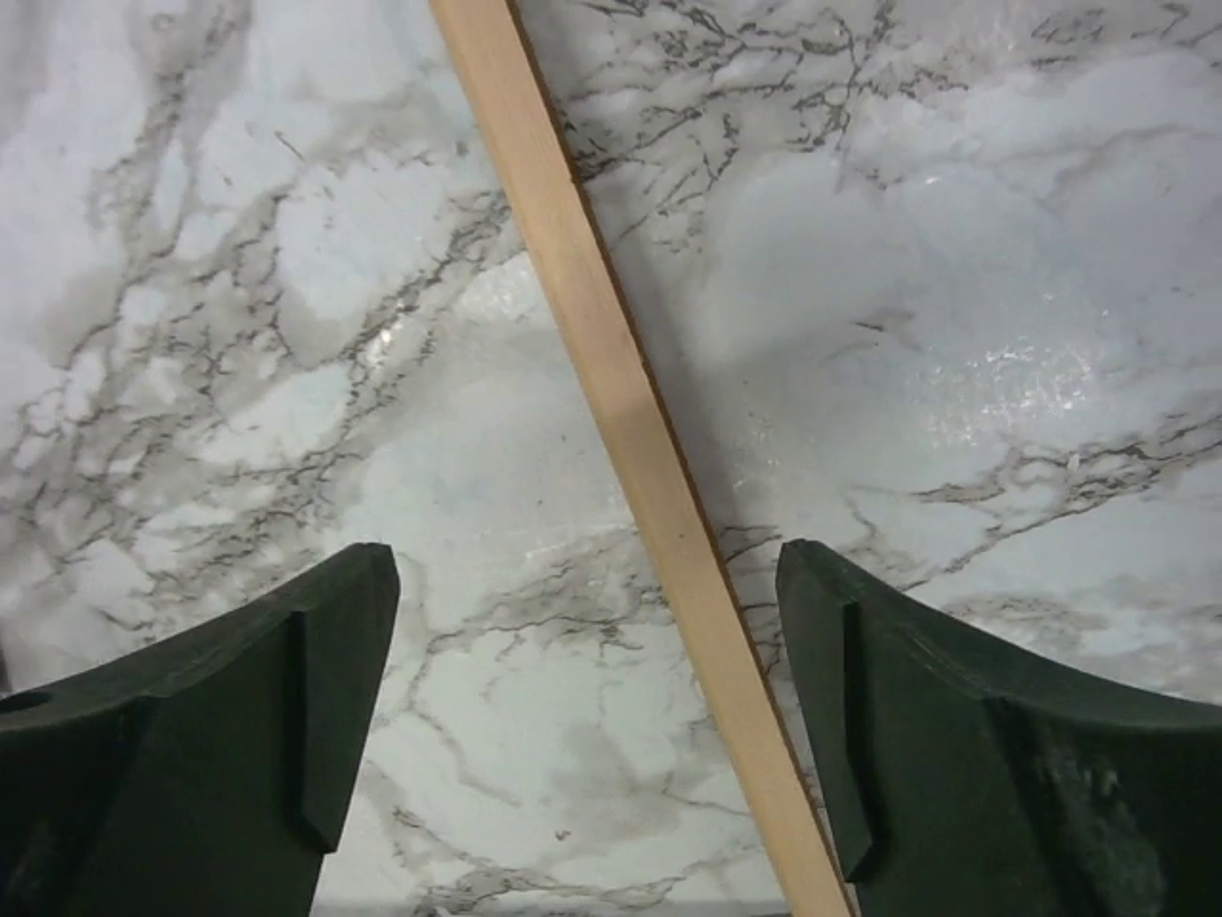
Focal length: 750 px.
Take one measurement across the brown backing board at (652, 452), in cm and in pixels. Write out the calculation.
True size ≈ 1.8 cm
Edge pixels: (616, 467), (676, 443)
Apparent size = √((676 − 616)² + (467 − 443)²) = 65 px
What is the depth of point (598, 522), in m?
0.236
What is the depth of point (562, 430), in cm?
22.9
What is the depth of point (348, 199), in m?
0.223
